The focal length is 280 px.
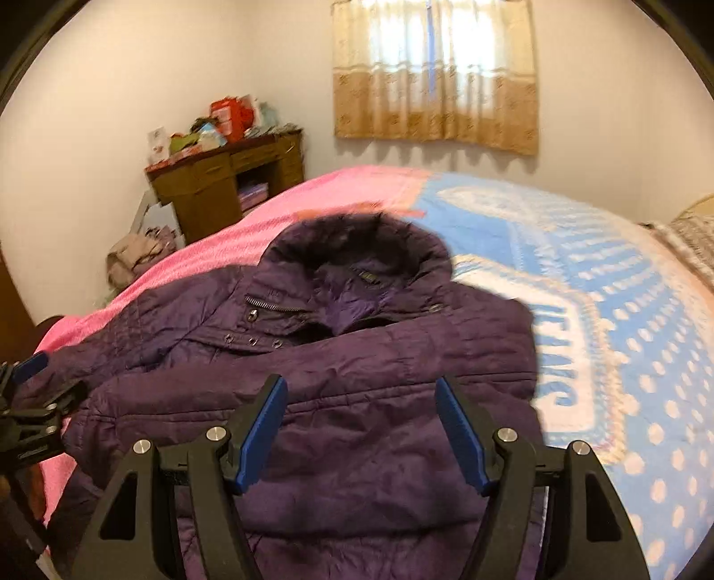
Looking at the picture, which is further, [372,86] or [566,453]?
[372,86]

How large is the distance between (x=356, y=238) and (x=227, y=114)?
1.925m

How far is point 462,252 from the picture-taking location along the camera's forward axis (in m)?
0.430

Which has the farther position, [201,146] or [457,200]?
[201,146]

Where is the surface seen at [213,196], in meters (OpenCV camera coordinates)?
(-0.832, -0.631, 1.324)

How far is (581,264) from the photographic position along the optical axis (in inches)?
15.85

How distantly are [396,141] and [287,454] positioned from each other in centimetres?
200.6

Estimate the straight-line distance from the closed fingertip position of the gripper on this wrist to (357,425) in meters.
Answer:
0.036

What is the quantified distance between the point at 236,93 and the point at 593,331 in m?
2.633

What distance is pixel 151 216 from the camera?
132.4cm

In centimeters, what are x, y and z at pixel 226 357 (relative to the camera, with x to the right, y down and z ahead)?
(-13.7, 5.3, 25.7)

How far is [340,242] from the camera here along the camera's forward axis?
36.9 centimetres

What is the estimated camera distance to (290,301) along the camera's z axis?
0.296 meters

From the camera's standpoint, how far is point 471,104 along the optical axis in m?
1.279

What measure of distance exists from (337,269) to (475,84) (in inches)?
68.80

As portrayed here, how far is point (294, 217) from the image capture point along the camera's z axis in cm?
55.9

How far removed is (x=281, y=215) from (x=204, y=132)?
149.4 centimetres

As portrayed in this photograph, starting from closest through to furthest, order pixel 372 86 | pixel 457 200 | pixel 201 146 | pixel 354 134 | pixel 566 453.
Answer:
pixel 566 453 → pixel 457 200 → pixel 201 146 → pixel 372 86 → pixel 354 134

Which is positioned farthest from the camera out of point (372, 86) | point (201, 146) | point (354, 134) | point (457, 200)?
point (354, 134)

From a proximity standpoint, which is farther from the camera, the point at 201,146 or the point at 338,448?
the point at 201,146

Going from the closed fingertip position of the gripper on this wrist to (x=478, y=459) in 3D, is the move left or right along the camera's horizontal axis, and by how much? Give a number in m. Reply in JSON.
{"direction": "right", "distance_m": 0.033}

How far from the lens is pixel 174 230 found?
4.569 ft

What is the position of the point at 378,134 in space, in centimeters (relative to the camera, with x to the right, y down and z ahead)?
(13.1, -119.2, 164.0)

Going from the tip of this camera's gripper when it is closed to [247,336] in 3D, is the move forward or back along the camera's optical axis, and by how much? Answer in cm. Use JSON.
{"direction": "forward", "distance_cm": 14.5}

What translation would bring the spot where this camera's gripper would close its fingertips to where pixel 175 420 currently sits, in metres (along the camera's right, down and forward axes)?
(-0.127, 0.042, 0.017)

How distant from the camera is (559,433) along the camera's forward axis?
17.9 cm

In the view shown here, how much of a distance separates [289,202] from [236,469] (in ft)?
2.342
